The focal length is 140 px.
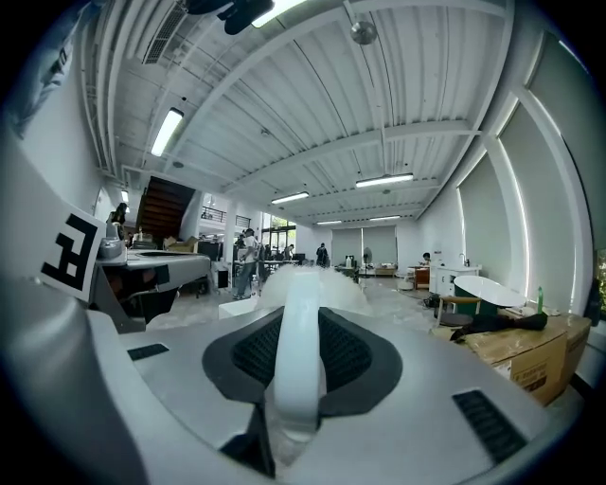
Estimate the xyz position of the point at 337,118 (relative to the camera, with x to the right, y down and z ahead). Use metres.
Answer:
(0.463, -1.666, 1.661)

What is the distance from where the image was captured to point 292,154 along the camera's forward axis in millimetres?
2517

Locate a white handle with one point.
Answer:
[297,350]

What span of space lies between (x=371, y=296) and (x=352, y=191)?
2.875 m

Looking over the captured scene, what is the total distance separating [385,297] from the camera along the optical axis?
3086 millimetres

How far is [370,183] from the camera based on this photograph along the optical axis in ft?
8.952

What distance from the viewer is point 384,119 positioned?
5.037 feet

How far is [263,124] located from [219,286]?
3524 millimetres

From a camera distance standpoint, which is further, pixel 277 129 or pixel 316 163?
pixel 316 163

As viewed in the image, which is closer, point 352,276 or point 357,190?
point 352,276

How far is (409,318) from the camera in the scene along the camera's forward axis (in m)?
1.827

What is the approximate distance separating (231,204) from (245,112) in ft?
9.813

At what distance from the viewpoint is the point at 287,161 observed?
2.567 meters

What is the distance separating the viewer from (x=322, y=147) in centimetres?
219.9

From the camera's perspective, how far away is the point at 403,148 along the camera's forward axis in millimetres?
2009

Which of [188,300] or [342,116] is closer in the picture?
[342,116]

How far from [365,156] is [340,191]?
1.595m

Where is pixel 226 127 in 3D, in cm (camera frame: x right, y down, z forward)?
(-121.4, -168.6, 172.3)
